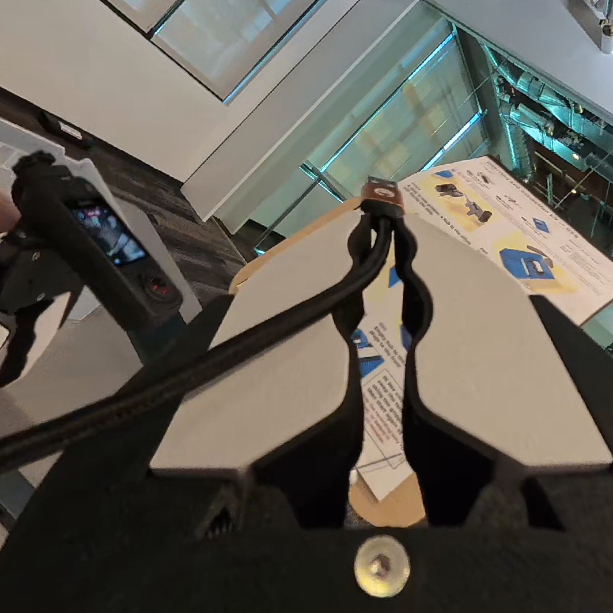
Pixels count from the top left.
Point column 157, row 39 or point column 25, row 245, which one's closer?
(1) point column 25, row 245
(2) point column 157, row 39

(1)

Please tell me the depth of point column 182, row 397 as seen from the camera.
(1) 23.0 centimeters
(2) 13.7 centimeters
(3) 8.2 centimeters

(3)

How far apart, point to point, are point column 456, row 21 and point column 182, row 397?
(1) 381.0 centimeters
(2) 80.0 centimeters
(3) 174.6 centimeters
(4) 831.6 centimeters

(1)

